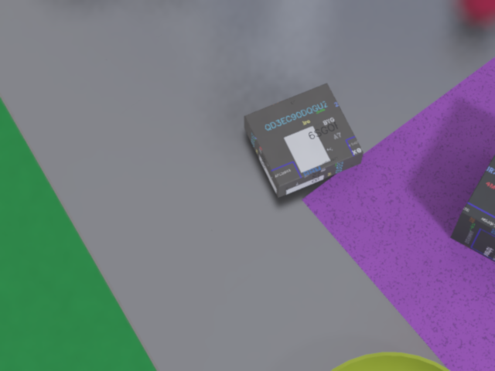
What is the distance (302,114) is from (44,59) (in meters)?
0.251

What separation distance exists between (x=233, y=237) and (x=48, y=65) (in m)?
0.244

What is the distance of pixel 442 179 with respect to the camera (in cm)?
112.0

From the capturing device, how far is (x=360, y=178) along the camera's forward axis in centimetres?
112.0

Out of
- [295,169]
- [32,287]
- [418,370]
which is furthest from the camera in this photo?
[32,287]

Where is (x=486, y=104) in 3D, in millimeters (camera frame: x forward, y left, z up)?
(1148, -220, 75)

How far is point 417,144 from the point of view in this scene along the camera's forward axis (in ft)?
3.716

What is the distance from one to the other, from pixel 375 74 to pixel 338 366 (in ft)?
0.974

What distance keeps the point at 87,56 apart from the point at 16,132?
782 millimetres

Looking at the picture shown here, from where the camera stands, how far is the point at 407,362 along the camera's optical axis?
101.8 cm

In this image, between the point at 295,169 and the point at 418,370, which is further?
the point at 295,169

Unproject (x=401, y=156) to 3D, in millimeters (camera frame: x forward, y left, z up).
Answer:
(1128, -140, 26)

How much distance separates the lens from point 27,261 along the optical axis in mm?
1840

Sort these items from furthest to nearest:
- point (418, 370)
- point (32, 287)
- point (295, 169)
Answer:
point (32, 287), point (295, 169), point (418, 370)

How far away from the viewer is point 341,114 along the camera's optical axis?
3.657 ft

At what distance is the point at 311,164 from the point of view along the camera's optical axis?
1.096m

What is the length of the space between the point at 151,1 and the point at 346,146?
9.65 inches

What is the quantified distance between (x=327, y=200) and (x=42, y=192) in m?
0.860

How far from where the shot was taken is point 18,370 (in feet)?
5.832

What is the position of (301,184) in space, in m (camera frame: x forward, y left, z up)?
(1.106, -0.048, 0.001)

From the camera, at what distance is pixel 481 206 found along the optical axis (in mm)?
1040

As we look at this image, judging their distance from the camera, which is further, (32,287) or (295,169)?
(32,287)

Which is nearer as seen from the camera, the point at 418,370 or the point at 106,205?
the point at 418,370
